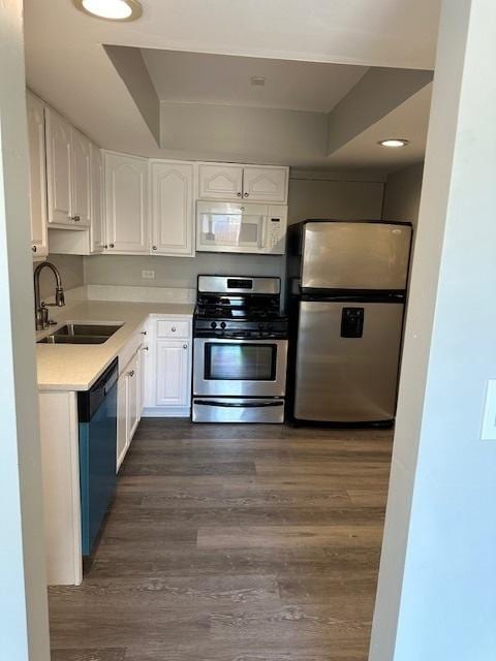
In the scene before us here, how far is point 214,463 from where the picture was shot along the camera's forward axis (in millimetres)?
2994

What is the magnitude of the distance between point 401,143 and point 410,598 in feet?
8.85

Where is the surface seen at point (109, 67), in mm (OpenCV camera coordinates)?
(-578, -1094, 1815)

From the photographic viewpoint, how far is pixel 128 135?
2963mm

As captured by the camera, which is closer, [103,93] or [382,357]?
[103,93]

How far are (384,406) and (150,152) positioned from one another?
2848 millimetres

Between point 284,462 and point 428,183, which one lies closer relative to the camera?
point 428,183

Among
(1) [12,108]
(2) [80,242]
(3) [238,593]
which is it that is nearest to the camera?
(1) [12,108]

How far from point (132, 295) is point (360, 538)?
284cm

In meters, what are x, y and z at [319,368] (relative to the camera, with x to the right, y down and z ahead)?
(0.59, 0.31, 3.61)

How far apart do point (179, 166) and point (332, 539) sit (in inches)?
119

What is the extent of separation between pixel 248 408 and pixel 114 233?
1828 mm

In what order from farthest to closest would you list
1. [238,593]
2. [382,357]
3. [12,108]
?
[382,357]
[238,593]
[12,108]

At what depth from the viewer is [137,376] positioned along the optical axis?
10.3ft

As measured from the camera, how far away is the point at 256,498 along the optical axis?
8.53ft

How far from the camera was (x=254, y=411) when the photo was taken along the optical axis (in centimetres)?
368

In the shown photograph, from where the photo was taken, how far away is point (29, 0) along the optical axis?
1315 millimetres

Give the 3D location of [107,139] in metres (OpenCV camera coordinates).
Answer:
(-0.98, -1.34, 3.07)

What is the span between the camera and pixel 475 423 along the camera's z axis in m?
0.88

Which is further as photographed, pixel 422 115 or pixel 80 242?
pixel 80 242

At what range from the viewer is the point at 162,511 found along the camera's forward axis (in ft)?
7.93

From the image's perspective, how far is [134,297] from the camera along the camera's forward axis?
13.4 feet

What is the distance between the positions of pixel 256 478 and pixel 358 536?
0.76 m
